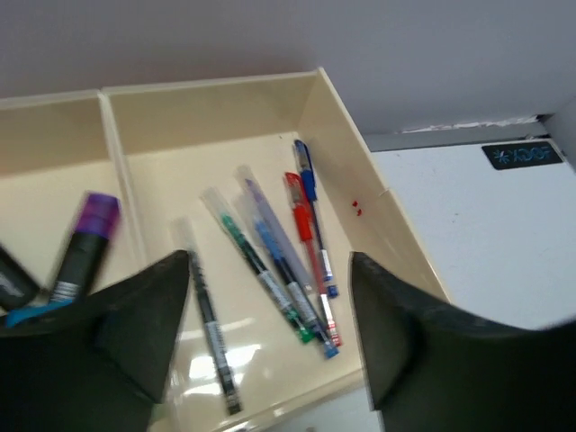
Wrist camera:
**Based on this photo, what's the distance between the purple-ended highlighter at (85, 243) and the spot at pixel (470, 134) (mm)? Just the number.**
425

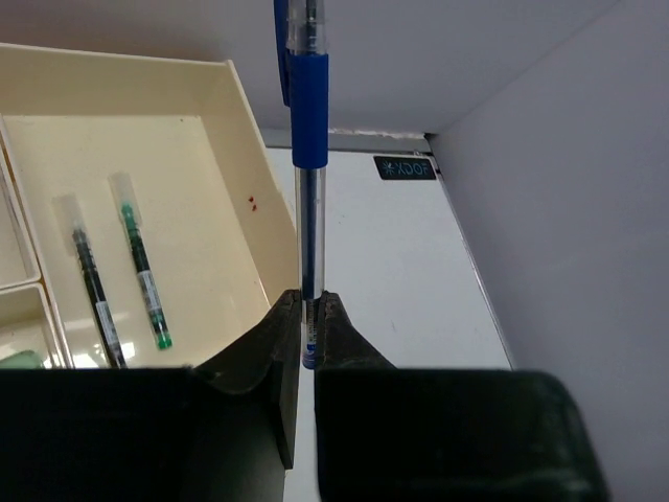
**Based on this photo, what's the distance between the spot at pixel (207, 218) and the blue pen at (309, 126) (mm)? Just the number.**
271

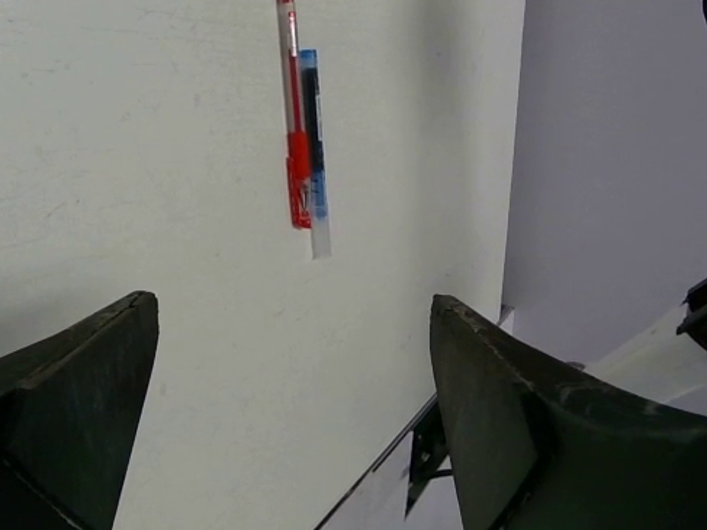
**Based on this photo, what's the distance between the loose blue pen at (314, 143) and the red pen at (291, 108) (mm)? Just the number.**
30

